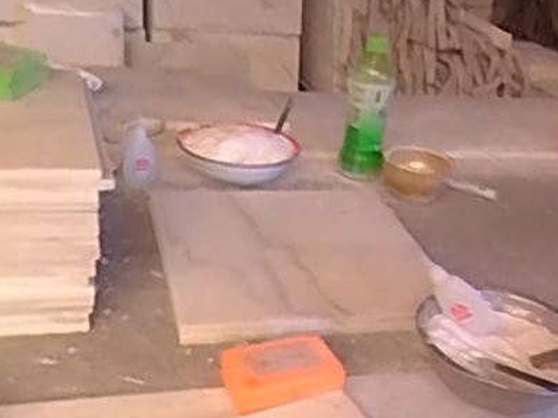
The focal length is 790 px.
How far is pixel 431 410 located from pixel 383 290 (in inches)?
7.34

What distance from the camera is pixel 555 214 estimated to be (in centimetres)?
111.0

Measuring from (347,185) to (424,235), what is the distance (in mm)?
148

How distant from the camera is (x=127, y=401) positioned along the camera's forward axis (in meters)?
0.642

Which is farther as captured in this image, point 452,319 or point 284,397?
point 452,319

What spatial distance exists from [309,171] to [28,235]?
1.704ft

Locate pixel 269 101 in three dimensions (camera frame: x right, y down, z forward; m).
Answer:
(-0.016, -0.182, 1.343)

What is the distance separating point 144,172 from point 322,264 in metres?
0.297

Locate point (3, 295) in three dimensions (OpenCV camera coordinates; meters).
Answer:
(-0.242, 0.077, 0.713)

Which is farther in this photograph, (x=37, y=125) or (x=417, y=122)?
(x=417, y=122)

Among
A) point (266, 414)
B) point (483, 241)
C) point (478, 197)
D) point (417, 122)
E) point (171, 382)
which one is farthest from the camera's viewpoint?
point (417, 122)

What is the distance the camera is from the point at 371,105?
3.602 ft

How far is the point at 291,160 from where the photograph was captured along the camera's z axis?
3.596 ft

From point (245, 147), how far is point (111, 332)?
392mm

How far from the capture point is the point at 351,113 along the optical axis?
1.128 metres

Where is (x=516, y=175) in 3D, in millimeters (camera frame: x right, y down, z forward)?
(373, -53, 1225)

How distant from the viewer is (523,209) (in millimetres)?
1124

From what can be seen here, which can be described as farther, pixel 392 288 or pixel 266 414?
pixel 392 288

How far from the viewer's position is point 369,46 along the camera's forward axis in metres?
1.097

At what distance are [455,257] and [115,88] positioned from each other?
0.651 meters

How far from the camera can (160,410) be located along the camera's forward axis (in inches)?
25.17

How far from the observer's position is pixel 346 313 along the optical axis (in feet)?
2.578

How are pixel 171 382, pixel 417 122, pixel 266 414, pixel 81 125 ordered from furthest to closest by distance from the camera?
pixel 417 122 → pixel 81 125 → pixel 171 382 → pixel 266 414
